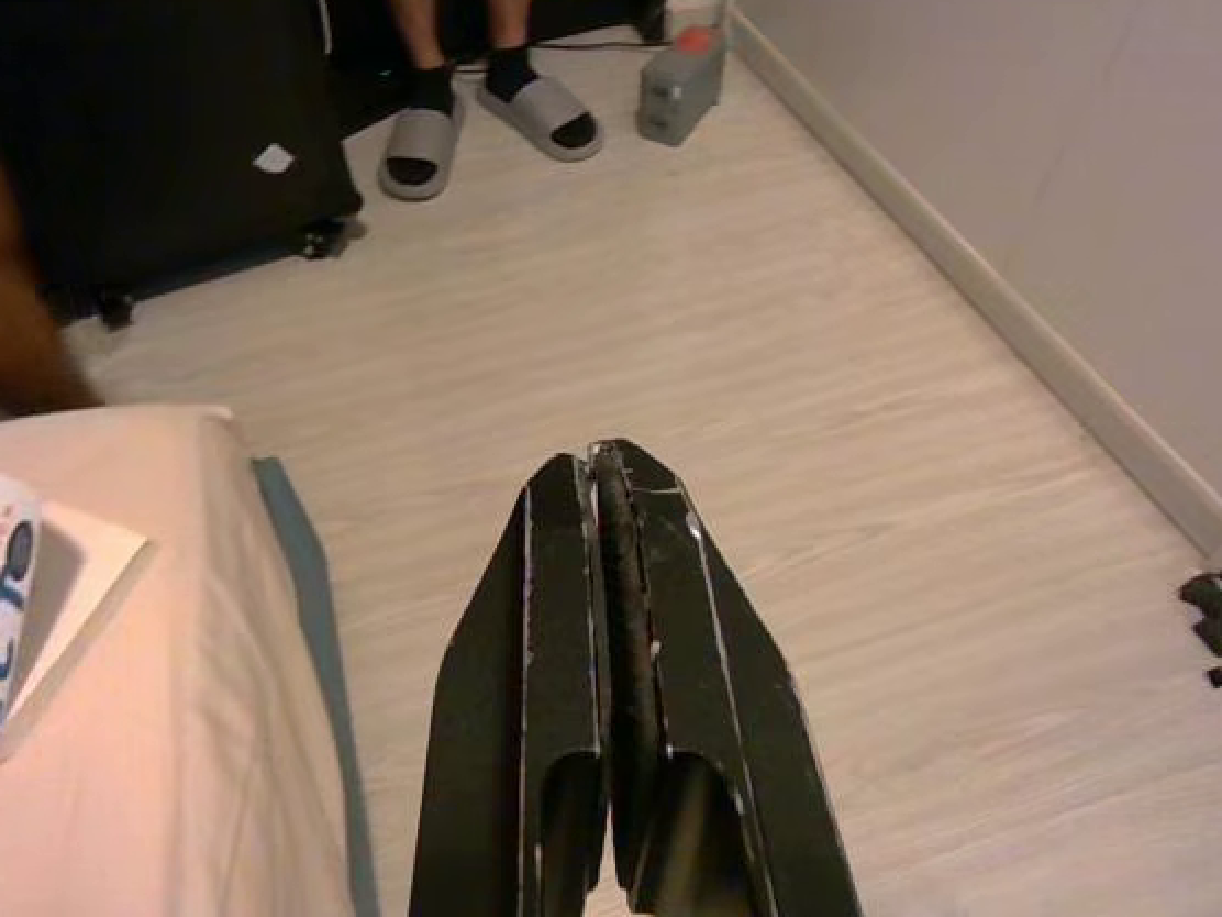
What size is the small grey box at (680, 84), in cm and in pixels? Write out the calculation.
True span ≈ 18.1 cm
Edges: (674, 144), (687, 29)
Span in pixels = sqrt((687 - 674)^2 + (144 - 29)^2) = 116 px
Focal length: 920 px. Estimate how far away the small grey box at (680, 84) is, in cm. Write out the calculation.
Distance = focal length * true span / span in pixels = 920 * 18.1 / 116 = 143.6 cm
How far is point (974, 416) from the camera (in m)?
1.08
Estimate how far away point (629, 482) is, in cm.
9.4
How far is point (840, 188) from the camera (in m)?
1.37
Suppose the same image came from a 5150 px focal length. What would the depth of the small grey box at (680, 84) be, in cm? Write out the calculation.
Distance = focal length * true span / span in pixels = 5150 * 18.1 / 116 = 803.6 cm
